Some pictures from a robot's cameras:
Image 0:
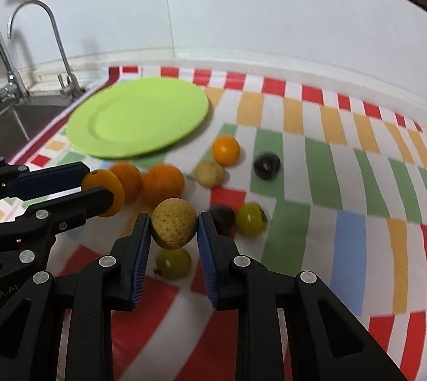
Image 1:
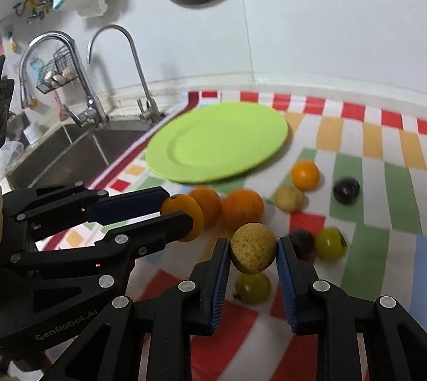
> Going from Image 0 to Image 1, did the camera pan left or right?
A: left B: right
A
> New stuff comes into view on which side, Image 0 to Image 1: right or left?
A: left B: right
A
